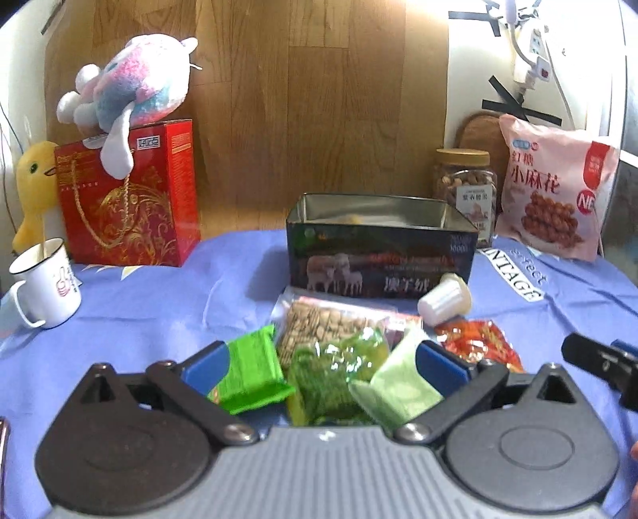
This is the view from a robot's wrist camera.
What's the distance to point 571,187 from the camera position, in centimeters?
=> approx. 34.4 centimeters
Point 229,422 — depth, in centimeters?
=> approx. 6.2 centimeters
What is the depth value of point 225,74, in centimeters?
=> approx. 35.6 centimeters
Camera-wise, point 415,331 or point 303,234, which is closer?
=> point 415,331
